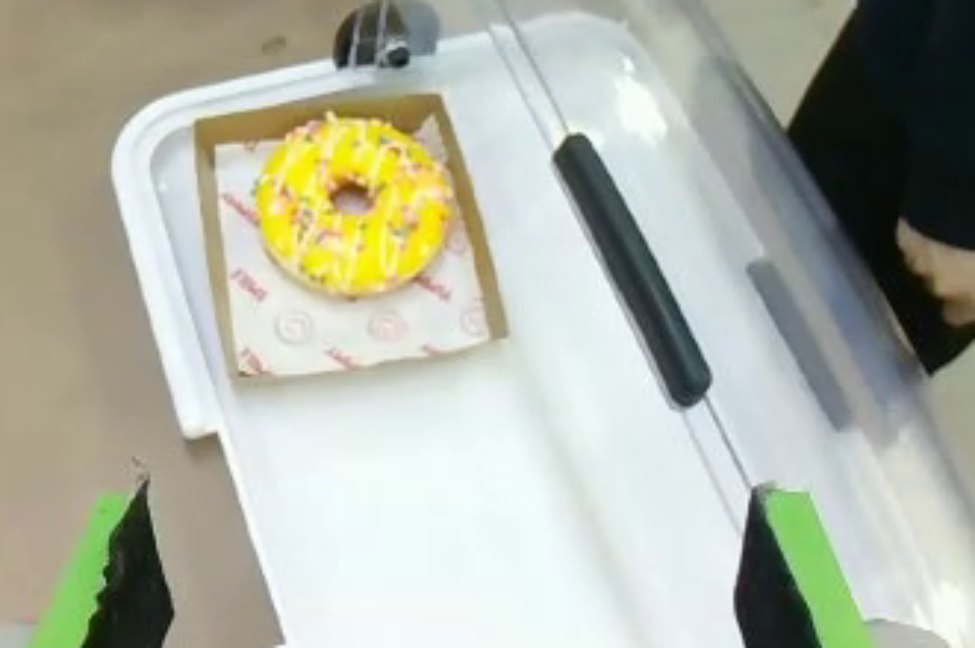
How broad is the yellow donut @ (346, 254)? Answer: ~0.094 m
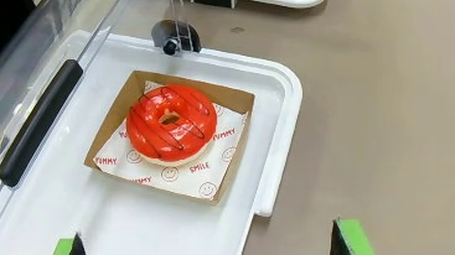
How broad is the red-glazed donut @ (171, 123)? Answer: ~0.092 m
